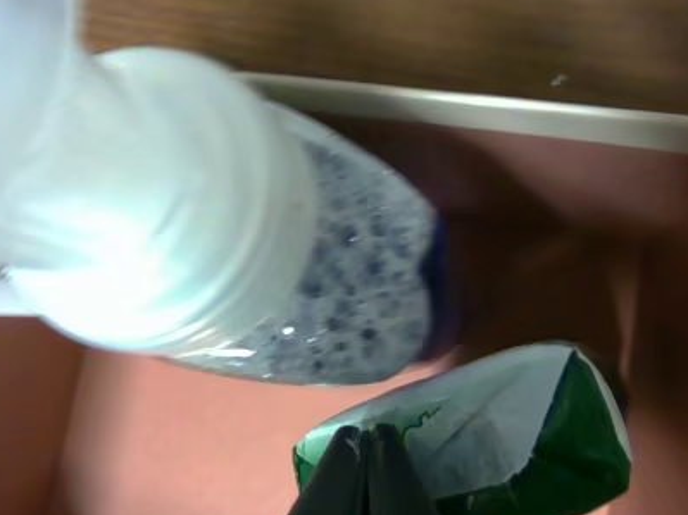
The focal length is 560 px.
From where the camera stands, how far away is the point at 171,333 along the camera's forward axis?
7.4 centimetres

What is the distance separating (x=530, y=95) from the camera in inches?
7.50

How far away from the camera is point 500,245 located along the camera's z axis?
0.182m

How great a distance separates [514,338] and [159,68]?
14.0cm

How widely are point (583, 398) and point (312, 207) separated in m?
0.049

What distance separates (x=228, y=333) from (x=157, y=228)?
0.020m

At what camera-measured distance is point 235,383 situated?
19.6 centimetres

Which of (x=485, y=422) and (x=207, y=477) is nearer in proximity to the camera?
(x=485, y=422)

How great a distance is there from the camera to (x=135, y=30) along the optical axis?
0.758 feet

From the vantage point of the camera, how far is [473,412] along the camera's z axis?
8.2cm

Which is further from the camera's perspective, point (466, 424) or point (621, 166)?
point (621, 166)

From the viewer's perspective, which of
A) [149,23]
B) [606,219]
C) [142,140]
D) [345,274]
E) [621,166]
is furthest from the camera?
[149,23]

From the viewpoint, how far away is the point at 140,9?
232mm

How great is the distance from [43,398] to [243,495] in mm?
76

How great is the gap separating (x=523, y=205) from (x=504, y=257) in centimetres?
2.9

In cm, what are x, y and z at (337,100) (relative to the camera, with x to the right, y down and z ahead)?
(-0.1, -3.0, 10.9)

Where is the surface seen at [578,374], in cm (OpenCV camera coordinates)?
(3.5, 1.7, 8.2)

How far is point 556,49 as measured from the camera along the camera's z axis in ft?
0.627

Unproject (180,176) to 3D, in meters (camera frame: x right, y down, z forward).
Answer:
(-0.019, -0.010, 0.067)

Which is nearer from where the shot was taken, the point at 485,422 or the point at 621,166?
the point at 485,422

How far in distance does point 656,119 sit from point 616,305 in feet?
0.293

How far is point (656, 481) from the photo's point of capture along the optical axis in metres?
0.134

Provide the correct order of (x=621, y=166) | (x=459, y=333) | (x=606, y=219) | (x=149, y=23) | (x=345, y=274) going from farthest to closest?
(x=149, y=23), (x=459, y=333), (x=606, y=219), (x=621, y=166), (x=345, y=274)
